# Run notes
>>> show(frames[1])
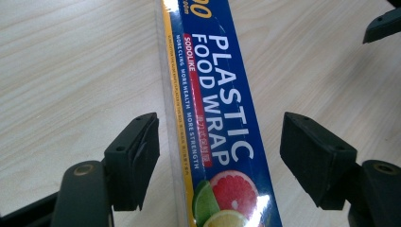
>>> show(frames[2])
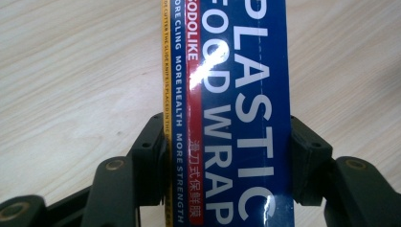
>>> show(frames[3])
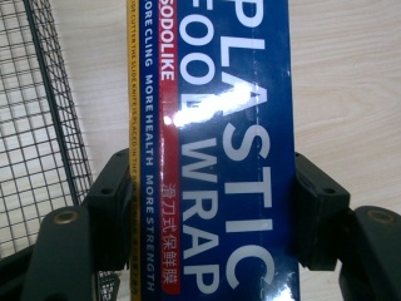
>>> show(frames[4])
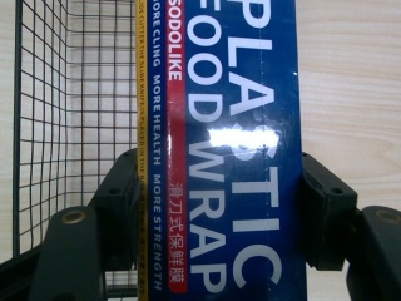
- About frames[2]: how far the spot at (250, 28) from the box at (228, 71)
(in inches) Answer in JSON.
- {"result_in": 0.8}
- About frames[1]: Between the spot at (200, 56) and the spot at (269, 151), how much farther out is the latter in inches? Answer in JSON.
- {"result_in": 2.0}
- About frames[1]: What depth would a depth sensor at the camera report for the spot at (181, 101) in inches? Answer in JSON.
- {"result_in": 4.6}
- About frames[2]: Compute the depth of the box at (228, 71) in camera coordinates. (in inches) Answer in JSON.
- {"result_in": 3.3}
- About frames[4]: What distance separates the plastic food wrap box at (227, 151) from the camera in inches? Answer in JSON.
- {"result_in": 3.3}
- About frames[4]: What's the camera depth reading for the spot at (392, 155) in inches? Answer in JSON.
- {"result_in": 10.0}
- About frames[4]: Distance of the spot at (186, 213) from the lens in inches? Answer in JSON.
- {"result_in": 3.1}
